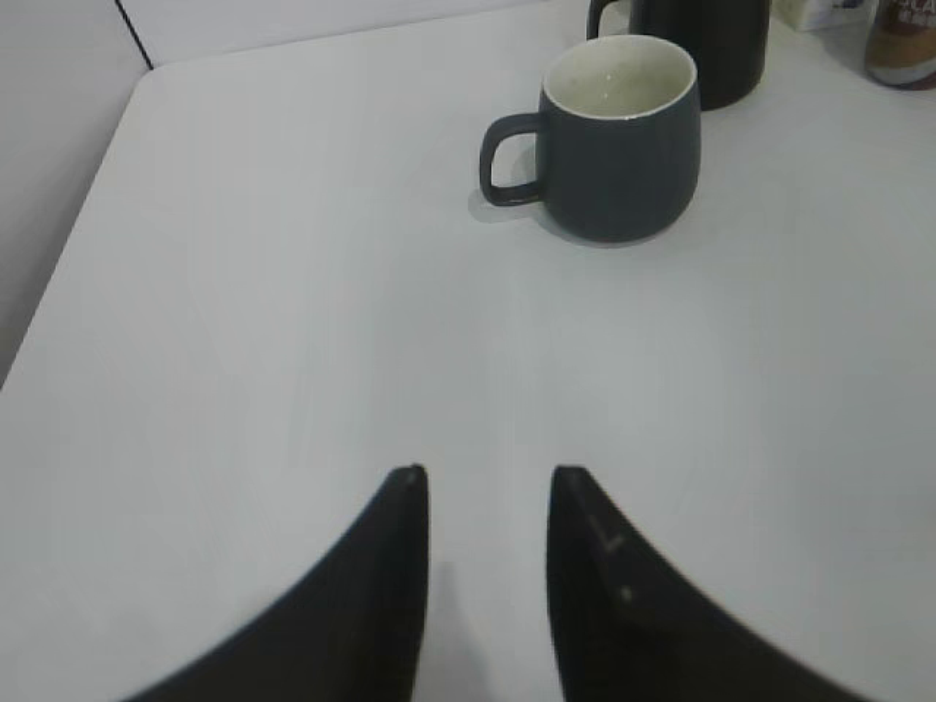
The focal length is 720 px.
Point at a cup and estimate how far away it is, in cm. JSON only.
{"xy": [616, 123], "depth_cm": 35.2}
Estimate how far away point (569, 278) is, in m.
0.391
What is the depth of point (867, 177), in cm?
41.2
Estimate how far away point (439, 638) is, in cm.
27.5
